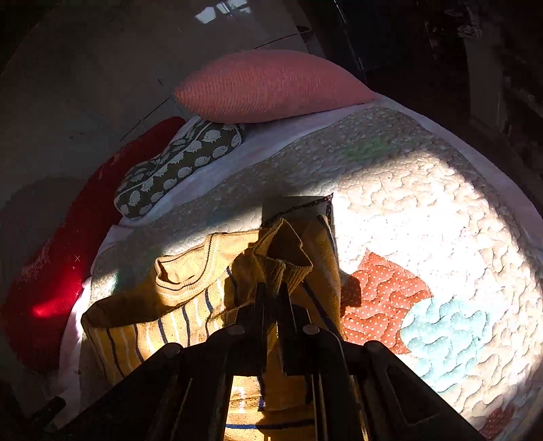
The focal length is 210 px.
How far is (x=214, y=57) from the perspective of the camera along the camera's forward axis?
1278 mm

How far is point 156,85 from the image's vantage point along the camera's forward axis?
1.38 m

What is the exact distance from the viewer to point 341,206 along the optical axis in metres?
0.23

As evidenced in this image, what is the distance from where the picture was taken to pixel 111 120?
1.54 metres

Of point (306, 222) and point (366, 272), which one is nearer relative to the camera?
point (366, 272)

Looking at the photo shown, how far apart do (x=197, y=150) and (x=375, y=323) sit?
0.49 m

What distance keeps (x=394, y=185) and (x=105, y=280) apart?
0.63 meters

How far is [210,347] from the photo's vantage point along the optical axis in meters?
0.07

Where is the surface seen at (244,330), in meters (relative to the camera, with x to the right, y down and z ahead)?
(-0.010, 0.039, 0.079)

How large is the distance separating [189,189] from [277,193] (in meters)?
0.26

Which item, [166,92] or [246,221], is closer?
[246,221]

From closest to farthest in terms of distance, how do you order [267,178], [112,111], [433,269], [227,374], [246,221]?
1. [227,374]
2. [433,269]
3. [246,221]
4. [267,178]
5. [112,111]

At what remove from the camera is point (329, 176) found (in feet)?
0.87

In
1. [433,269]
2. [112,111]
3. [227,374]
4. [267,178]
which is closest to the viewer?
[227,374]

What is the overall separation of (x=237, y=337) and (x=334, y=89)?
0.45 m

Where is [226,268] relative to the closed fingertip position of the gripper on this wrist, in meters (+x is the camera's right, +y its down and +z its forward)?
(-0.049, 0.003, 0.105)

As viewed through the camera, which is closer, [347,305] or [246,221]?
[347,305]

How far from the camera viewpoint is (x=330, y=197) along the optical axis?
0.24 meters

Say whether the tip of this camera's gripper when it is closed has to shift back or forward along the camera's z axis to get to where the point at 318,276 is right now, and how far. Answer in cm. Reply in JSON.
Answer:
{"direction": "forward", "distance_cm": 2.8}

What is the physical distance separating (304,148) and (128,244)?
1.469 ft

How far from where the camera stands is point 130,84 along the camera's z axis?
1294mm

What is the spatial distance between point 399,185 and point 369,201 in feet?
0.15

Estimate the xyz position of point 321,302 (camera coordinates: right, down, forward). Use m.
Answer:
(0.039, 0.050, 0.145)

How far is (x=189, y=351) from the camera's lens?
0.223 feet

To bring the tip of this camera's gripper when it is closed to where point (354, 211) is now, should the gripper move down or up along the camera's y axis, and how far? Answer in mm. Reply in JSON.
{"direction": "up", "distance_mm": 62}

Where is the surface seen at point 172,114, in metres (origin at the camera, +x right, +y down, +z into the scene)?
(-0.925, -1.168, 1.650)

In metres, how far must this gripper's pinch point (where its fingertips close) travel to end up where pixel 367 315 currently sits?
0.09
